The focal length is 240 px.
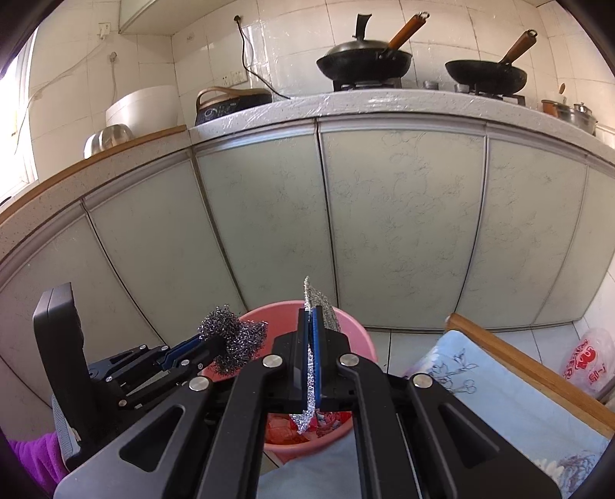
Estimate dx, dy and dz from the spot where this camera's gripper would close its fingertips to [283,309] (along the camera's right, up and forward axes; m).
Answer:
(-0.039, -0.050, 0.230)

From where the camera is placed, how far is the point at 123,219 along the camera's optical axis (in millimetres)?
415

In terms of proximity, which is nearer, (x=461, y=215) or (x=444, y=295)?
(x=461, y=215)

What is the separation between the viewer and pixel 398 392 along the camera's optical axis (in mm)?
69

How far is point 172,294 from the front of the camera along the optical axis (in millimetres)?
569

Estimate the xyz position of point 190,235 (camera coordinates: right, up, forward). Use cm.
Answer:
(-34.7, 5.4, 63.7)

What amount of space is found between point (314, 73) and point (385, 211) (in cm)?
78.9

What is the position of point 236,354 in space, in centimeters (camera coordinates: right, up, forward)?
(-6.4, -9.0, 19.2)

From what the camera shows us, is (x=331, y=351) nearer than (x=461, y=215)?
Yes

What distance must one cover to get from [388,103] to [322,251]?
1.414 feet

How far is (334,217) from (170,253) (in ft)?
1.481

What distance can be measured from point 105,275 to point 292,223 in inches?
19.76

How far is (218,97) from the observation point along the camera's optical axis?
0.628 m

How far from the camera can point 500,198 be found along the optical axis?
1.405ft

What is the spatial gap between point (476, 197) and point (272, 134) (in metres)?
0.520

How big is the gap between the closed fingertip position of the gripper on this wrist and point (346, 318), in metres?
0.201

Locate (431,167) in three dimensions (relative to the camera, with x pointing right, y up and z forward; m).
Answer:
(0.278, 0.195, 0.458)

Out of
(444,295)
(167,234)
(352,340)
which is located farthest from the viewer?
(444,295)

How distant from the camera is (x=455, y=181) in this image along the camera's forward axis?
1.488 ft

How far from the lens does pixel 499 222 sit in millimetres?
460

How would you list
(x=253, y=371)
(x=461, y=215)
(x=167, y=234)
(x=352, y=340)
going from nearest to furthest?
(x=253, y=371)
(x=352, y=340)
(x=461, y=215)
(x=167, y=234)

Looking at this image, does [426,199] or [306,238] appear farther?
[306,238]

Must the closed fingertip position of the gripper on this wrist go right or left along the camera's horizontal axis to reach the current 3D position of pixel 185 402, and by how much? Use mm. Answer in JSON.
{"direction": "left", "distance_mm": 38}

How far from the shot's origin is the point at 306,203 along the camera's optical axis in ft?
1.983

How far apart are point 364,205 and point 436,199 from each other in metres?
0.178

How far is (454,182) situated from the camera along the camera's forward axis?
0.457 metres

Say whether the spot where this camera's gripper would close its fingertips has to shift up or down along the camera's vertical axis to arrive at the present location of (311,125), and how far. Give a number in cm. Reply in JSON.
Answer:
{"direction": "up", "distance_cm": 33.1}
